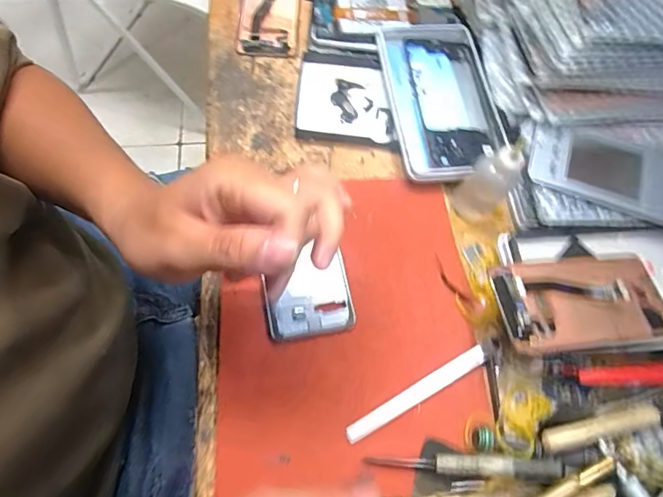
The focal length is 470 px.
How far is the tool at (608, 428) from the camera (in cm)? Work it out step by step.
Edges: (542, 444), (659, 411)
True span across the view ≈ 8.7 cm
Span in the image = sqrt((659 - 542)^2 + (444 - 411)^2) = 122 px
Distance from the camera = focal length * true span / span in the image = 470 * 8.7 / 122 = 33.5 cm
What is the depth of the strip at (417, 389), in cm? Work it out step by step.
Edges: (346, 437), (484, 351)
True span across the view ≈ 12.0 cm
Span in the image = sqrt((484 - 346)^2 + (437 - 351)^2) = 163 px
Distance from the camera = focal length * true span / span in the image = 470 * 12.0 / 163 = 34.6 cm
